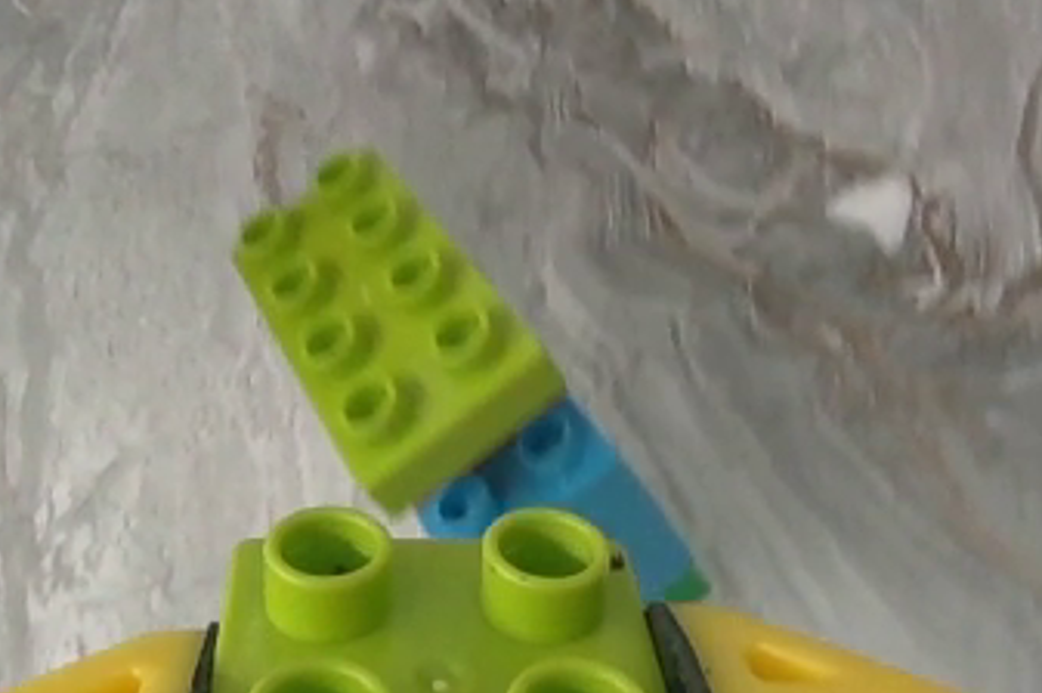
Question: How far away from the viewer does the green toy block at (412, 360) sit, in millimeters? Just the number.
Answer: 173

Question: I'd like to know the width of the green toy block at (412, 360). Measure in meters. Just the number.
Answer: 0.03

